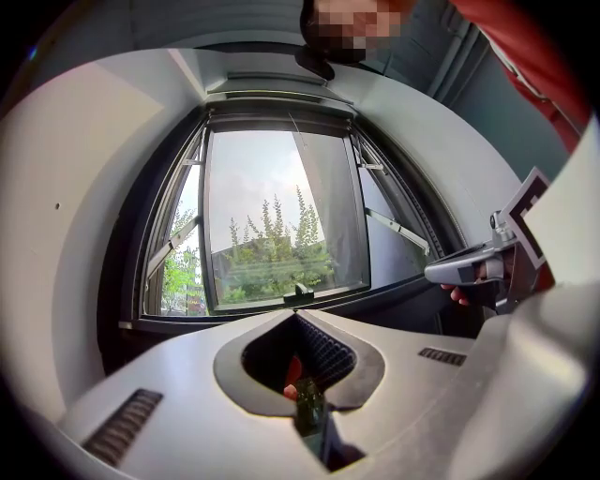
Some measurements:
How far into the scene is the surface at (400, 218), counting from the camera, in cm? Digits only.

44.6

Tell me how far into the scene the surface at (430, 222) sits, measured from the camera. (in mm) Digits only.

313

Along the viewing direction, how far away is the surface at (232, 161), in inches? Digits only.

19.9

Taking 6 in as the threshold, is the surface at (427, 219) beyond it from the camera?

Yep.

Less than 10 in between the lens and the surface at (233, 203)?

Nope.

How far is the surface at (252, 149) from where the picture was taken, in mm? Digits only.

529

